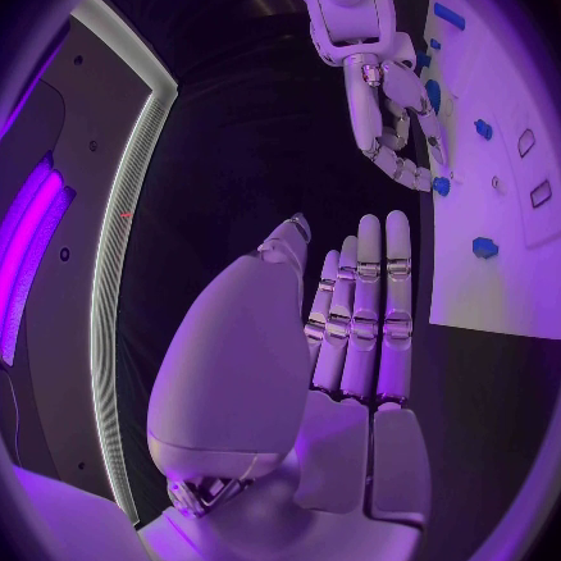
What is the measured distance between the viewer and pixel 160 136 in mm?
1089

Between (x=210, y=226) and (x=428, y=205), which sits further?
(x=210, y=226)

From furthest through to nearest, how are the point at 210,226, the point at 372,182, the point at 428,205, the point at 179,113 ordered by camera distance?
1. the point at 179,113
2. the point at 210,226
3. the point at 372,182
4. the point at 428,205

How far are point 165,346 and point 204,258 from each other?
17.31 inches

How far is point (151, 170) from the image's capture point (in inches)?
41.02

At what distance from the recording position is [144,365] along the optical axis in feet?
2.682

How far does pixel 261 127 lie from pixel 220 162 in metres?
0.258

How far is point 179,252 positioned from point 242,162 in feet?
1.617

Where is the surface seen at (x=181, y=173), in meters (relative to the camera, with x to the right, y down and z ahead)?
(-0.615, -0.539, 0.909)

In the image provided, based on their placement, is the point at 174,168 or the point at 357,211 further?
the point at 174,168

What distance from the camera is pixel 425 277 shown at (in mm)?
232

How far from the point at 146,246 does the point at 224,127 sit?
771mm

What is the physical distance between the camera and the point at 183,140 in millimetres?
958

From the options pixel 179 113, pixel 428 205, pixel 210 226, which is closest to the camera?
pixel 428 205

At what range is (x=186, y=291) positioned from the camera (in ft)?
2.569

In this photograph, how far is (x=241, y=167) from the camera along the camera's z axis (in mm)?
770

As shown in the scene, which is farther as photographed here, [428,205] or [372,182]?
[372,182]

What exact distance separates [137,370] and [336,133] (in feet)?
5.021

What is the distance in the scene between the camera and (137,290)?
0.905 metres

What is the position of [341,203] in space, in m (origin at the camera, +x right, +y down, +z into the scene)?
(0.232, -0.238, 0.621)

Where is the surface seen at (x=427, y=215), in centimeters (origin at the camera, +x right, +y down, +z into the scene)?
(25.6, -9.2, 23.5)

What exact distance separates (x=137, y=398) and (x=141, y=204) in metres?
1.114

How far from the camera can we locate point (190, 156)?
90.4 cm
